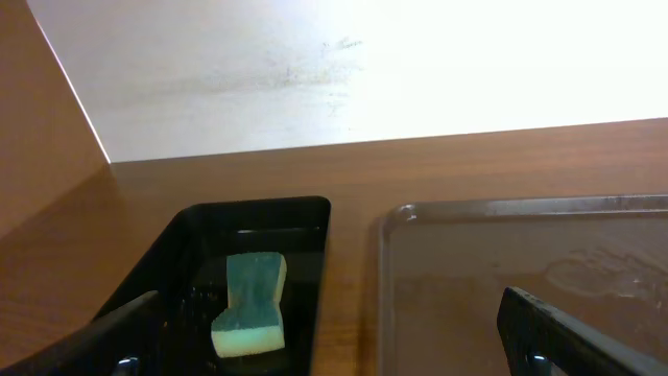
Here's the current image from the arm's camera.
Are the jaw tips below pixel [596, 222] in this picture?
Yes.
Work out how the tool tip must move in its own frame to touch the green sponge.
To get to the green sponge: 2.6 inches to the left, 5.3 inches down and 4.4 inches forward.
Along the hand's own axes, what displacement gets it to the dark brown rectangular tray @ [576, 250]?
The fingertips will meet the dark brown rectangular tray @ [576, 250] after a gripper-frame move of 9.1 inches to the right, 4.8 inches down and 7.6 inches forward.
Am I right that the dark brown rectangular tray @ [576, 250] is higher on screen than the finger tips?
Yes.
